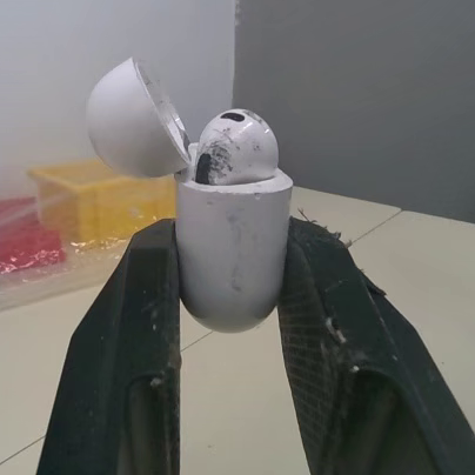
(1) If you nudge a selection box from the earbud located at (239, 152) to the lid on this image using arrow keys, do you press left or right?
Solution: left
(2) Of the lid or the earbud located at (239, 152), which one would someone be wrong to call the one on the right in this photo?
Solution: the lid
